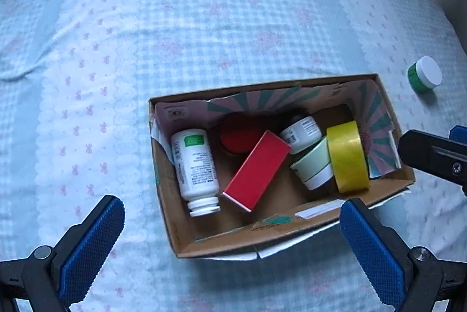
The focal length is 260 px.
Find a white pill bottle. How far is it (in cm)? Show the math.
Location: (192, 157)
Opposite edges: (186, 130), (205, 214)
Size in pixels = sqrt((205 - 186)**2 + (214 - 130)**2) = 86 px
Actual size ~ 11.1 cm
Distance from the camera = focal length * actual size / size in pixels = 260 * 11.1 / 86 = 33.6 cm
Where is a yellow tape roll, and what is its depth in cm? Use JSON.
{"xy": [345, 148], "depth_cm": 31.2}
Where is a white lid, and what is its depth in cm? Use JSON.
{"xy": [428, 70], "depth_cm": 44.5}
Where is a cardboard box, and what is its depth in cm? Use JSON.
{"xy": [294, 204], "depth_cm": 36.8}
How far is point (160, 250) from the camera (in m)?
0.324
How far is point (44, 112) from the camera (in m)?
0.364
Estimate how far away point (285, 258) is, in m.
0.347
